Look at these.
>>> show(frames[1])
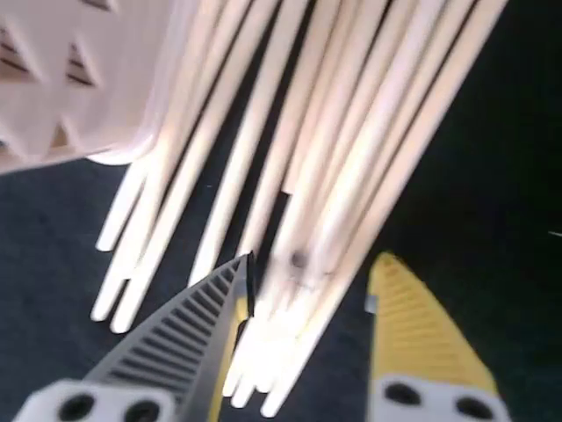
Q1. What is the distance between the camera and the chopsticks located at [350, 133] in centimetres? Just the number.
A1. 10.9

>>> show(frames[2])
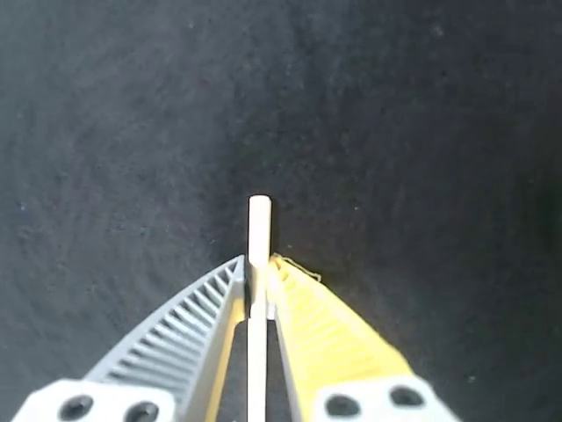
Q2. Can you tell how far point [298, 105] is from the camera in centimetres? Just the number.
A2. 11.8

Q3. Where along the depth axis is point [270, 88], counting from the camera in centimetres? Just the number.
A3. 11.7

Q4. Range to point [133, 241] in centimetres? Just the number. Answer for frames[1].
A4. 12.9

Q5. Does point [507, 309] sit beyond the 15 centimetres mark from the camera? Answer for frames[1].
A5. No.

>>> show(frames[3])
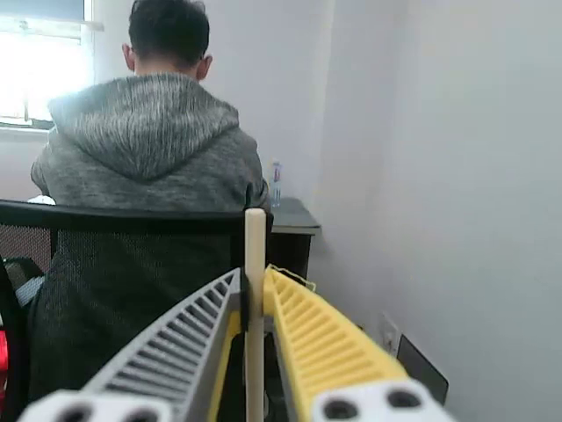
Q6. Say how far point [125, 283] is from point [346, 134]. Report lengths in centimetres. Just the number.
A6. 99.3

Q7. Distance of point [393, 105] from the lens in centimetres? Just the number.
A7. 118.5

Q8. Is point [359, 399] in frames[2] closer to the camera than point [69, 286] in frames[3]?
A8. Yes.

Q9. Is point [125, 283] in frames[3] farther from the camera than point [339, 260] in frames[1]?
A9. Yes.

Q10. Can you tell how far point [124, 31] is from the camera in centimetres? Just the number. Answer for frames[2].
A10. 11.4

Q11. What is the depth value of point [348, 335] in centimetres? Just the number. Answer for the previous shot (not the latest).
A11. 9.5

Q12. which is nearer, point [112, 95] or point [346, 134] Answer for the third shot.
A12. point [112, 95]

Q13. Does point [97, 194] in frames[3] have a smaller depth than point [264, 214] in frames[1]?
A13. No.

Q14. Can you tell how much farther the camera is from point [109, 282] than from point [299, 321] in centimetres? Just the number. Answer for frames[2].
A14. 4.4

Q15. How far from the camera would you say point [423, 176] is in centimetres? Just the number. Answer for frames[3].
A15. 107.1

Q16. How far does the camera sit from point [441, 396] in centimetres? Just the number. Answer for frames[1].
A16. 7.2

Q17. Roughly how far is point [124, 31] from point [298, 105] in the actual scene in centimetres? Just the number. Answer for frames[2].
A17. 5.4

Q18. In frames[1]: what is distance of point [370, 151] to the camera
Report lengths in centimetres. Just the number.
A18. 10.8

